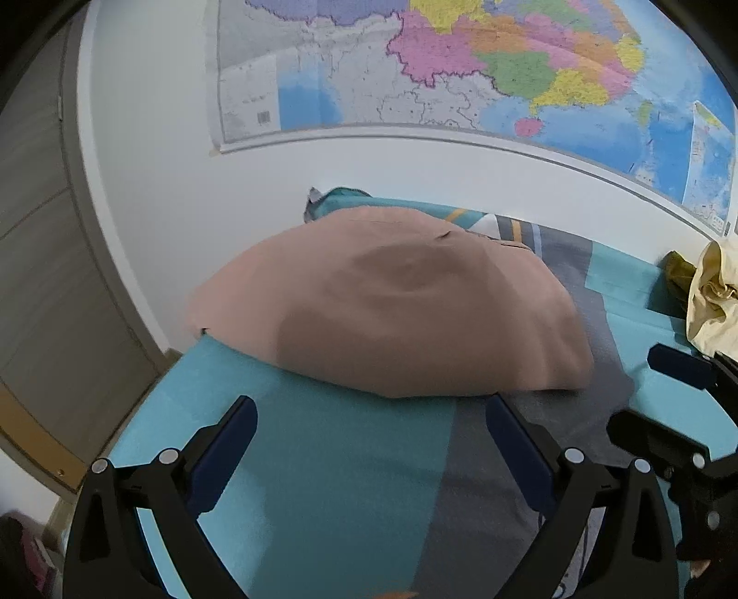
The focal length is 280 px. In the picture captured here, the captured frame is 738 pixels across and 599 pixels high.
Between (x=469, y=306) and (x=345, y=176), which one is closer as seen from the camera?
(x=469, y=306)

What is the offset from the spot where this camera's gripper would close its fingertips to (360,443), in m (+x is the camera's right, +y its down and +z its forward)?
(-0.006, 0.041, 0.026)

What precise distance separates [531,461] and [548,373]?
120 mm

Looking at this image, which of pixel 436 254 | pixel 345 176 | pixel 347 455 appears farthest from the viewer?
pixel 345 176

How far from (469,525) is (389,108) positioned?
419mm

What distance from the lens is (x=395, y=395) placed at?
6.90 inches

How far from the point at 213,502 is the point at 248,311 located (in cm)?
16.5

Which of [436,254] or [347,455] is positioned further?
[436,254]

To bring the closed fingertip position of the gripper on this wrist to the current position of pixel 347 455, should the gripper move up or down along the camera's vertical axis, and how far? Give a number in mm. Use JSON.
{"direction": "down", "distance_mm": 46}

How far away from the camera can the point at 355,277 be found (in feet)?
0.76

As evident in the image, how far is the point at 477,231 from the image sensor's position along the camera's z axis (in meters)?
0.34

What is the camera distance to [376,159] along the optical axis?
0.34m

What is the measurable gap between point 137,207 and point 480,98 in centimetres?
87.6

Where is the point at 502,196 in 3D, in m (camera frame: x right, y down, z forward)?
(0.172, -0.154, 0.316)

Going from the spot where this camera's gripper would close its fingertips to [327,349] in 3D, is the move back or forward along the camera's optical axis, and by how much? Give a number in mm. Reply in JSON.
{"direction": "forward", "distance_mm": 48}

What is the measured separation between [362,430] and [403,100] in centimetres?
36.5

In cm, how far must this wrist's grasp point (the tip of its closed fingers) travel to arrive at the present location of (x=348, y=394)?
5.9

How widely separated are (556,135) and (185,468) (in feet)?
1.39

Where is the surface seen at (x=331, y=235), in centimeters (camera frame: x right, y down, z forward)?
(-4.0, -8.5, 28.9)

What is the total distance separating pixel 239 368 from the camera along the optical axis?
0.647ft

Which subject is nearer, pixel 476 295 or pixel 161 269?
pixel 476 295

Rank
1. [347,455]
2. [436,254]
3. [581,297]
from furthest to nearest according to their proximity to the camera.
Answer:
1. [581,297]
2. [436,254]
3. [347,455]

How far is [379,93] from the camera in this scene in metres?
0.28

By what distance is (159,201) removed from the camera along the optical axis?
53.1cm

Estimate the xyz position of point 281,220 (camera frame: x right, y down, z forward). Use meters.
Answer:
(-0.154, -0.166, 0.460)

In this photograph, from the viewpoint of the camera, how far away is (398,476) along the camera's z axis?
0.14 m

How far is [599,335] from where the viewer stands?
21.9cm
